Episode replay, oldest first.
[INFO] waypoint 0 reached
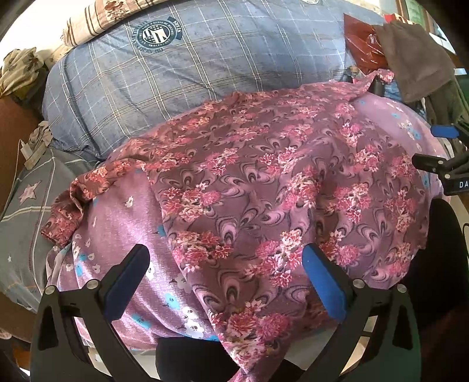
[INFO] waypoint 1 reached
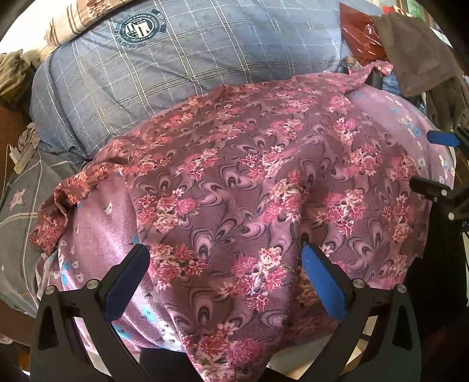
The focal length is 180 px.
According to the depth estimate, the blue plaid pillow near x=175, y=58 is 37.2 cm from the camera.
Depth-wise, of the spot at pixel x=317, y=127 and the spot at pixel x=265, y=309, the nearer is the spot at pixel x=265, y=309.
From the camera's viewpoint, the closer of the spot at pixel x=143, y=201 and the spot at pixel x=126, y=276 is the spot at pixel x=126, y=276.
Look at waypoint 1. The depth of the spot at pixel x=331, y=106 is 27.9 cm.
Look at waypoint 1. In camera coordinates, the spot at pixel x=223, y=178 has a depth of 23.0 cm.
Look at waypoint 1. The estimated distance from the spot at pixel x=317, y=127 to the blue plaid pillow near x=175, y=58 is 40.6 cm.
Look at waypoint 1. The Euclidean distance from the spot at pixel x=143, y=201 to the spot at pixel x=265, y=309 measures 19.7 cm.
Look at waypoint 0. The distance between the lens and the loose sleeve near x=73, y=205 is 29.1 cm.
